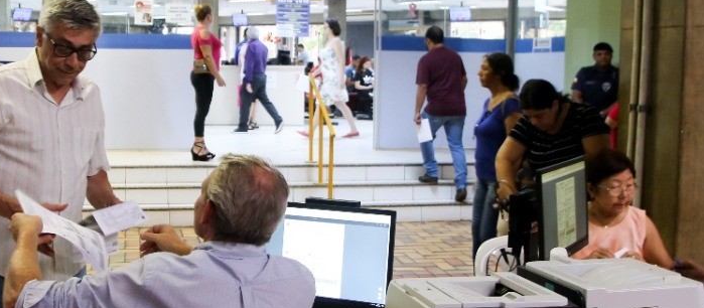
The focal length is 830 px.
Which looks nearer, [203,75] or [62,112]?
[62,112]

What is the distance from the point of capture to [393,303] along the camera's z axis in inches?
87.6

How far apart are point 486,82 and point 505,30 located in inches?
185

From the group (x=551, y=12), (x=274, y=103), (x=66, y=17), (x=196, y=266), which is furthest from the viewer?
(x=274, y=103)

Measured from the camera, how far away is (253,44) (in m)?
9.77

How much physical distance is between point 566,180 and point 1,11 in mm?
7187

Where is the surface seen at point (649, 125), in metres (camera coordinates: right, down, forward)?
(1.55, -0.16, 4.62)

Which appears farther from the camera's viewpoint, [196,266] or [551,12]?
[551,12]

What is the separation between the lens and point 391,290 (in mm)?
2243

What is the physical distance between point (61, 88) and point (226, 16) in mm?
19242

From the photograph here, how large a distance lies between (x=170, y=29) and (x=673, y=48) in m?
5.56

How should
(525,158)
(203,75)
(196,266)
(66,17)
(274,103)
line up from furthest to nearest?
(274,103)
(203,75)
(525,158)
(66,17)
(196,266)

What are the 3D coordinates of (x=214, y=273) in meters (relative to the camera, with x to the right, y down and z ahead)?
(-0.29, 0.25, 1.71)

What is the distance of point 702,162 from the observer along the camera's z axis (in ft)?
14.7

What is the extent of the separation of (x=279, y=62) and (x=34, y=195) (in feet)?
36.4

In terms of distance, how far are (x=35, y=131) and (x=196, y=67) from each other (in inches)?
212

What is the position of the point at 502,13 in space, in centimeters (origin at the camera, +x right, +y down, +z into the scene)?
(168, -160, 963)

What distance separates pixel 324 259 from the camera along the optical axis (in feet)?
8.49

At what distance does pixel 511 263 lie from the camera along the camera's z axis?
9.73 ft

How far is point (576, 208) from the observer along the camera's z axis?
2.83m

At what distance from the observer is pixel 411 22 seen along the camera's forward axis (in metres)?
9.61

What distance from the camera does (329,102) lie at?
10.9 metres

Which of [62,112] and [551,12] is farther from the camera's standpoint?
[551,12]
